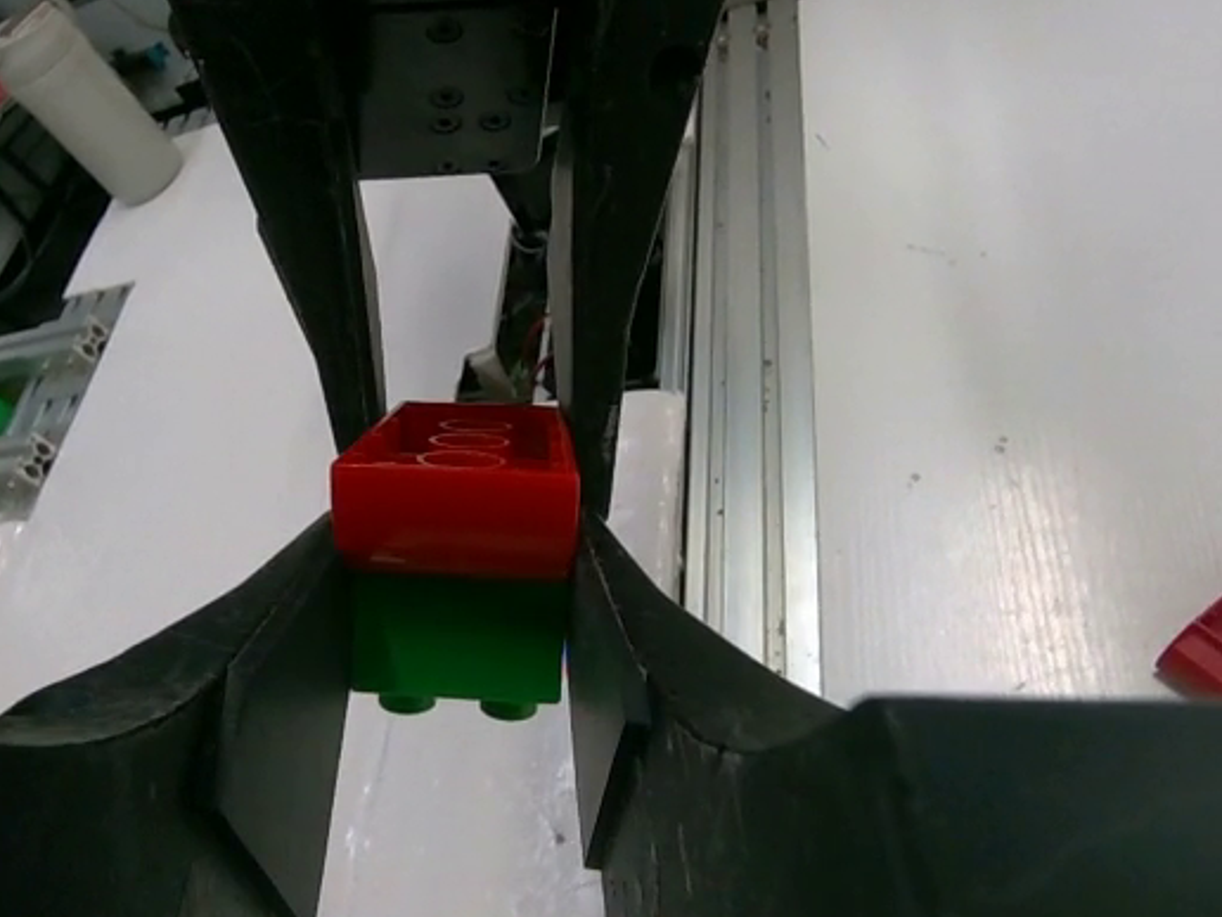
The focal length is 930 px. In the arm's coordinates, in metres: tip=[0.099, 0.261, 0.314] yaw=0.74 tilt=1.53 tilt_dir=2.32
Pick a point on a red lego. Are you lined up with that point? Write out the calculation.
Red lego: at (453, 489)
Where the gripper would land if lowered straight down: (460, 529)
Gap right in the image: about 0.011 m
Gap up in the image: about -0.012 m, after correcting for the viewing angle (in raw pixels, the point is above the landing spot)
Image right, in the arm's axes = (cos(yaw), sin(yaw)) = (cos(0.74), sin(0.74)) = (0.738, 0.674)
Image up, in the arm's axes = (-sin(yaw), cos(yaw)) = (-0.674, 0.738)
Move = gap right * image right + gap up * image up = 0.011 * (0.738, 0.674) + (-0.012) * (-0.674, 0.738) = (0.016, -0.001) m
New position = tip + move = (0.099, 0.261) + (0.016, -0.001) = (0.115, 0.260) m
Length of the move = sqrt(0.016^2 + (-0.001)^2) = 0.016 m
Lined up (within 0.02 m)? 0.016 < 0.02, so yes
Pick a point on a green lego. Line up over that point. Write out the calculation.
Green lego: at (436, 636)
Where the gripper would land if lowered straight down: (460, 529)
Gap right in the image: about 0.001 m
Gap up in the image: about -0.023 m
Image right, in the arm's axes = (cos(yaw), sin(yaw)) = (cos(0.74), sin(0.74)) = (0.738, 0.674)
Image up, in the arm's axes = (-sin(yaw), cos(yaw)) = (-0.674, 0.738)
Move = gap right * image right + gap up * image up = 0.001 * (0.738, 0.674) + (-0.023) * (-0.674, 0.738) = (0.016, -0.016) m
New position = tip + move = (0.099, 0.261) + (0.016, -0.016) = (0.115, 0.245) m
Length of the move = sqrt(0.016^2 + (-0.016)^2) = 0.023 m
Lined up to begin with (within 0.02 m)? 0.023 >= 0.02, so no
